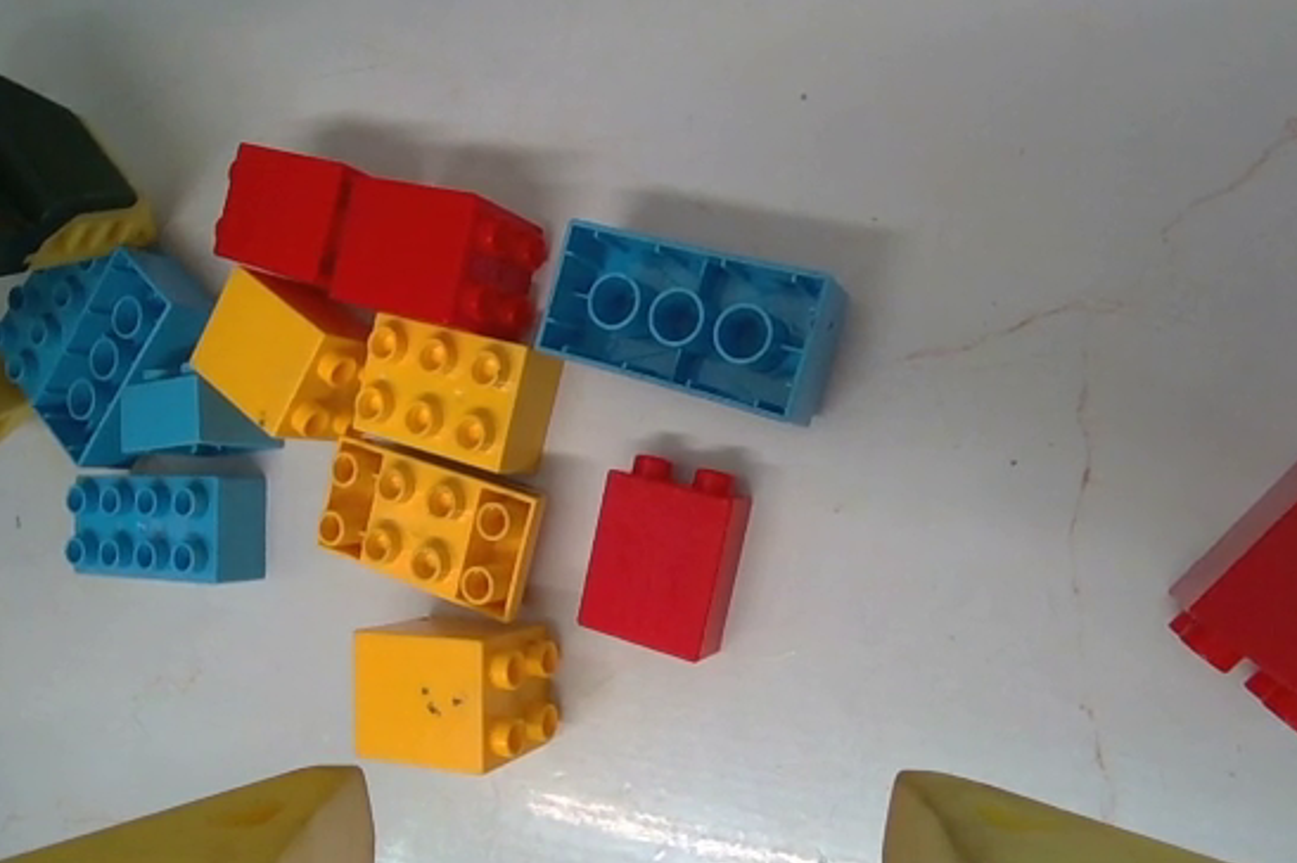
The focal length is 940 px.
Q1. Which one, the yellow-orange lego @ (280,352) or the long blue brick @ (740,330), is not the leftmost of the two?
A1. the long blue brick

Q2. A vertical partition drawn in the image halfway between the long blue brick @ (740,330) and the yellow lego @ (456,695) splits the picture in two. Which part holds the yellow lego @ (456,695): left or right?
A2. left

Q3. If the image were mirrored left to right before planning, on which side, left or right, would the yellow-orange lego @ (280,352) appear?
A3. right

